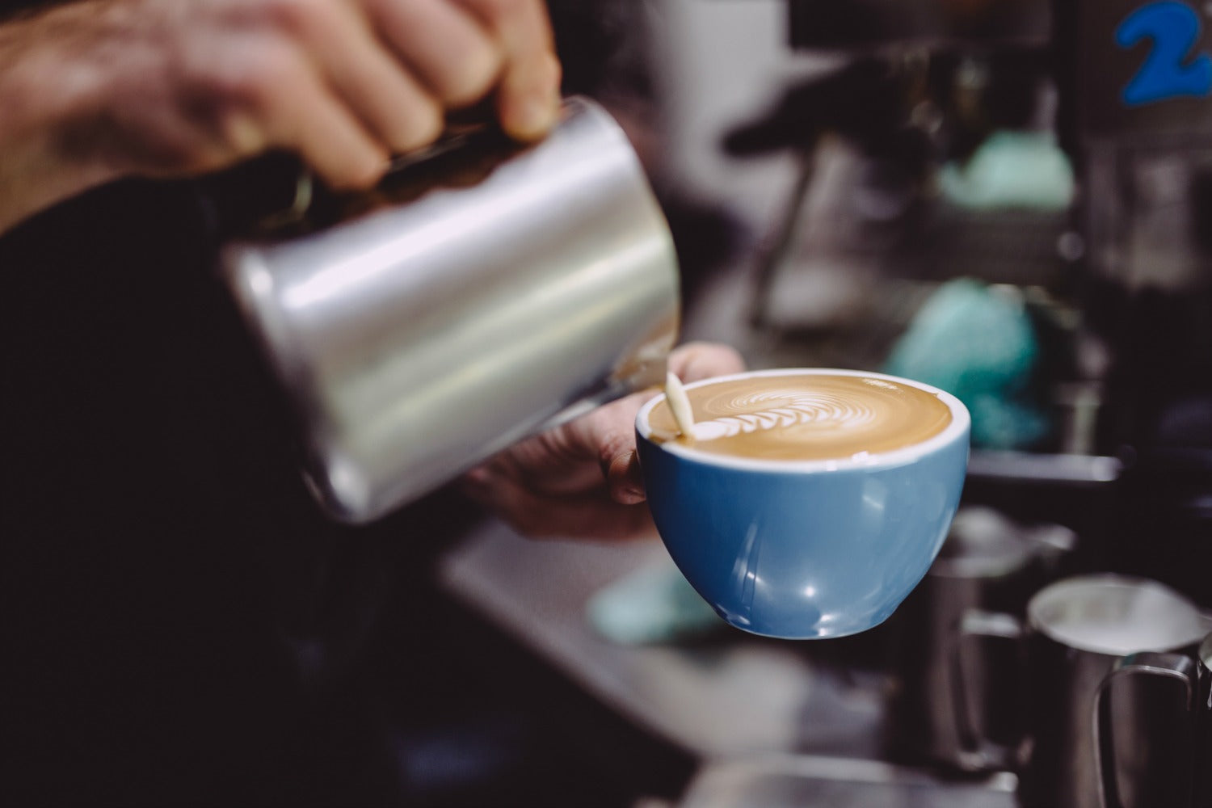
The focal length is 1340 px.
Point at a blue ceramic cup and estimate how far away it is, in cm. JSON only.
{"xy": [805, 523], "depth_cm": 37.8}
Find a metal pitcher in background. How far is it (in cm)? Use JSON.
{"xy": [462, 305], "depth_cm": 36.6}
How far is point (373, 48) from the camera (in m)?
0.327
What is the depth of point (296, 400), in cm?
34.4
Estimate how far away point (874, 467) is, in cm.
37.2
